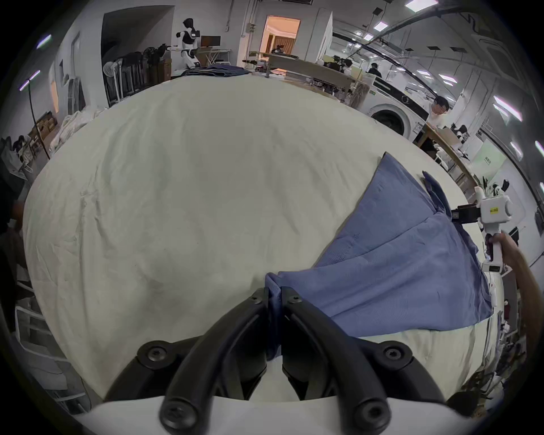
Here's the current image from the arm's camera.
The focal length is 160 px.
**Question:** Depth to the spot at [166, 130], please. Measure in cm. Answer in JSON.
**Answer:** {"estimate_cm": 20.7}

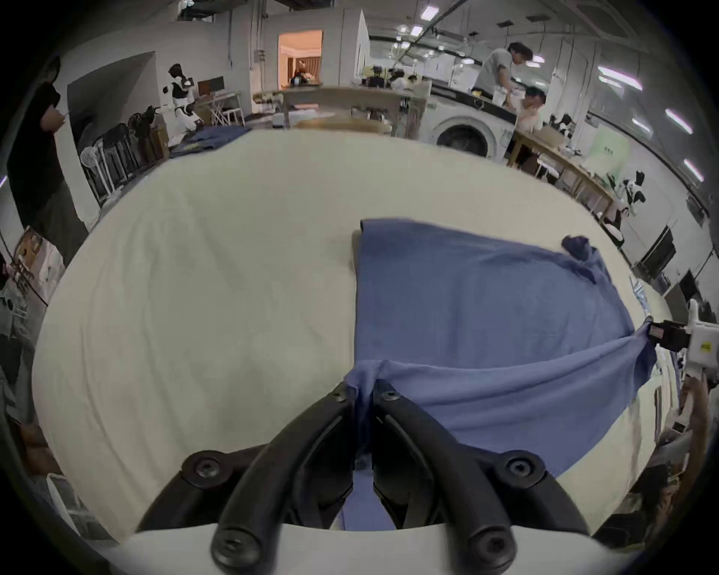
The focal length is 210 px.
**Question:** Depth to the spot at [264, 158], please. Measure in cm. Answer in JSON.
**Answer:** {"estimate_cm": 41.2}

